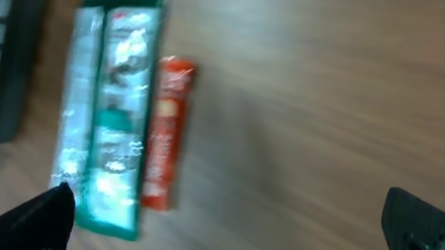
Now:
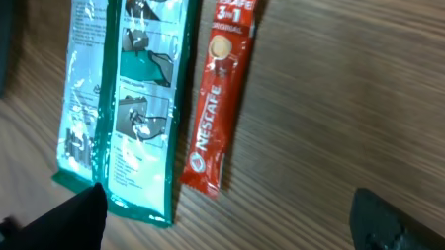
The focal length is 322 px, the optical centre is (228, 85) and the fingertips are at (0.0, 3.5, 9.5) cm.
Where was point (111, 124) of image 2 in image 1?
[95, 162]
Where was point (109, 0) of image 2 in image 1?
[94, 72]
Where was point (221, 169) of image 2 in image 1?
[171, 194]
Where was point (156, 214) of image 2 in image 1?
[125, 230]
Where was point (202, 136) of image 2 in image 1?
[159, 170]
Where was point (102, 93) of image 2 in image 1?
[88, 139]
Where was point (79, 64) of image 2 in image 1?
[72, 117]
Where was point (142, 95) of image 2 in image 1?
[117, 140]
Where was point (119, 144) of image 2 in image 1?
[100, 178]
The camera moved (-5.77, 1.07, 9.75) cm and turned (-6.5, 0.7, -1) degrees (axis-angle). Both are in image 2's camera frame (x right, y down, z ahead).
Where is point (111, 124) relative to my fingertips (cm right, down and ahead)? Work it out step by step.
In image 1: (95, 162)
Lens distortion: small
Corrected for the turn = (95, 162) rotated by (6.5, -0.7, 1) degrees = (92, 122)
Parallax in x = 92 − 111 = -19 px
Pixels from centre = 92 − 228 = -136 px
Depth = (focal length × move right − pixels from centre × move ahead) ÷ parallax = (322 × (-5.77) − (-136) × 9.75) ÷ (-19) = (-1857.94 − (-1326)) ÷ (-19) = -531.94 ÷ (-19) = 28.0 cm
Right of the camera = (x − centre x) × depth ÷ focal length = (111 − 228) × 28.0 ÷ 322 = -10.2 cm
Down from the camera = (y − centre y) × depth ÷ focal length = (124 − 85) × 28.0 ÷ 322 = 3.4 cm
From the fingertips = (right, down, depth) − fingertips = (-10.2, 3.4, 28.0) − (0.0, 3.5, 9.5) = (-10.2, -0.1, 18.5) cm
Would the fingertips close on that exact spot? no
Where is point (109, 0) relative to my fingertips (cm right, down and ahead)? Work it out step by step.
In image 1: (94, 72)
Lens distortion: small
Corrected for the turn = (94, 72) rotated by (6.5, -0.7, 1) degrees = (88, 32)
Parallax in y = 32 − 0 = 32 px
Pixels from centre = 32 − 85 = -53 px
Depth = (focal length × move down − pixels from centre × move ahead) ÷ parallax = (322 × 1.07 − (-53) × 9.75) ÷ 32 = (344.54 − (-516.75)) ÷ 32 = 861.29 ÷ 32 = 26.9 cm
Right of the camera = (x − centre x) × depth ÷ focal length = (109 − 228) × 26.9 ÷ 322 = -9.9 cm
Down from the camera = (y − centre y) × depth ÷ focal length = (0 − 85) × 26.9 ÷ 322 = -7.1 cm
From the fingertips = (right, down, depth) − fingertips = (-9.9, -7.1, 26.9) − (0.0, 3.5, 9.5) = (-9.9, -10.6, 17.4) cm
Would the fingertips close on that exact spot? no
